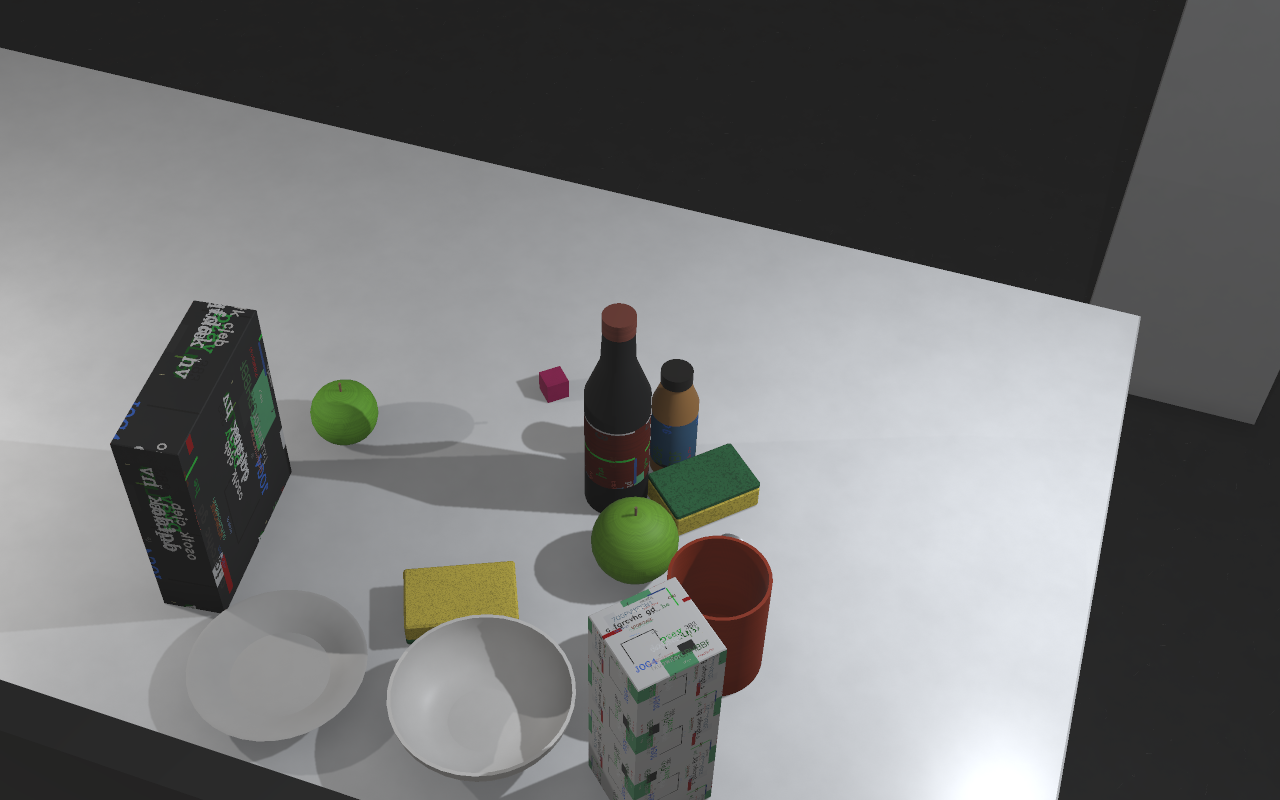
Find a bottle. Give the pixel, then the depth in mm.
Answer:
(617, 415), 1343 mm

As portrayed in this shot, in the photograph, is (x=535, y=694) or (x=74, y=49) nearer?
(x=535, y=694)

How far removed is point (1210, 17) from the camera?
91.23 inches

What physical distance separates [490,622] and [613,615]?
9.03 inches

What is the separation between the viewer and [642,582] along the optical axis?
53.74 inches

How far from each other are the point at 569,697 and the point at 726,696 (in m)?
0.139

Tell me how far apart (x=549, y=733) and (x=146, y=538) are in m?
0.376

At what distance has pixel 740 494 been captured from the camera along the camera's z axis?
4.692 feet

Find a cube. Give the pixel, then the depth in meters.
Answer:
(554, 384), 1.528 meters

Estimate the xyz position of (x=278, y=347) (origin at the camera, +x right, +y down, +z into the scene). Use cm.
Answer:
(-37.1, -5.4, 158.7)

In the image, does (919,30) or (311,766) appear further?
(919,30)

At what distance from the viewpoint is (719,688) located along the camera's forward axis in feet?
3.702

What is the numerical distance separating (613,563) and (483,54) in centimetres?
245.6

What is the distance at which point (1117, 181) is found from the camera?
3319mm

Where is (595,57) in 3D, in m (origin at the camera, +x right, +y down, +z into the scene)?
(-0.104, -0.797, 3.593)

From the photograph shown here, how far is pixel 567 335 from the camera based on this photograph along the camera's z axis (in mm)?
1608

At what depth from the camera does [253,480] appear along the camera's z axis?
1375 millimetres

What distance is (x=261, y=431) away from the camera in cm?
137.5

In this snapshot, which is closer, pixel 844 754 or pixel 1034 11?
pixel 844 754
